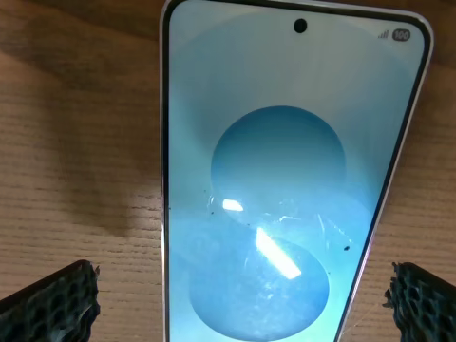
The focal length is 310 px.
1. How far does the hand have to reach forward to get level with the phone at (292, 75)?
1.7 centimetres
2. Where is the phone at (292, 75) left-right relative to the gripper fingers, and how far?
right 1.4 centimetres
